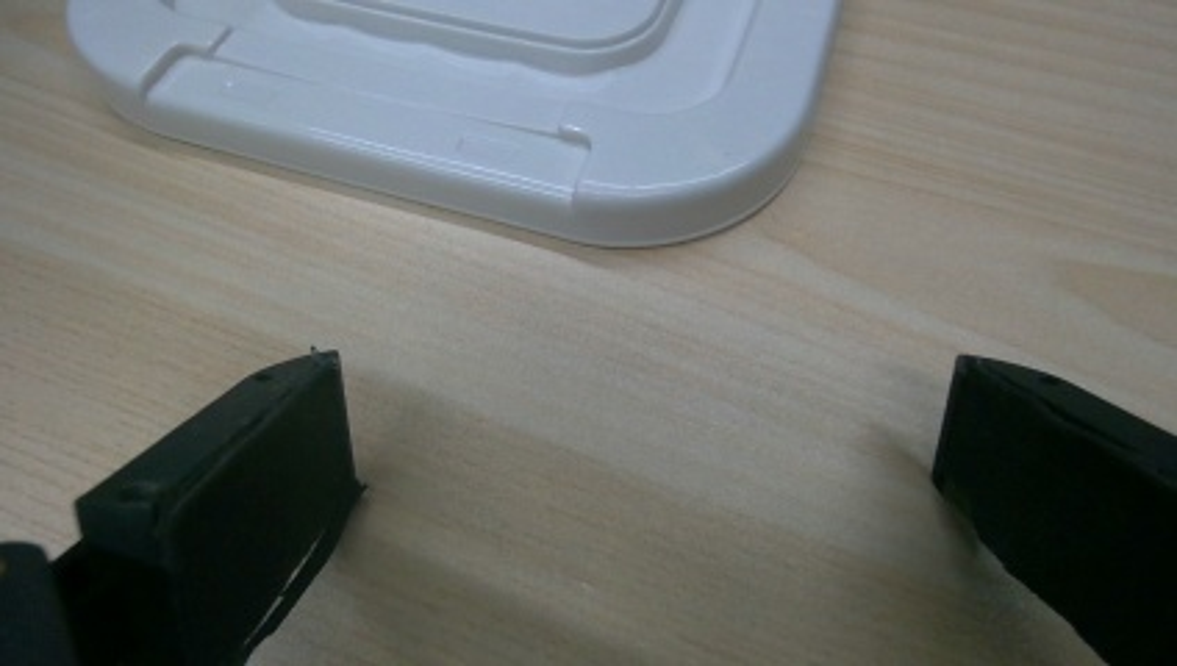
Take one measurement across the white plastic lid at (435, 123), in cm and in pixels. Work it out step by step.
True size ≈ 13.9 cm
Edges: (140, 123), (809, 123)
Size in pixels = 809 − 140 = 669 px
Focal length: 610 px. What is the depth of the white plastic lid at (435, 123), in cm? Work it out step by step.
Distance = focal length × true size / size in pixels = 610 × 13.9 / 669 = 12.7 cm
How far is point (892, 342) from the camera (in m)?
0.11
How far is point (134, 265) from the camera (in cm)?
11.7
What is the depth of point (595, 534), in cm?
9.3
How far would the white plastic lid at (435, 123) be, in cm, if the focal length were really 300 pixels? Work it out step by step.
Distance = focal length × true size / size in pixels = 300 × 13.9 / 669 = 6.2 cm
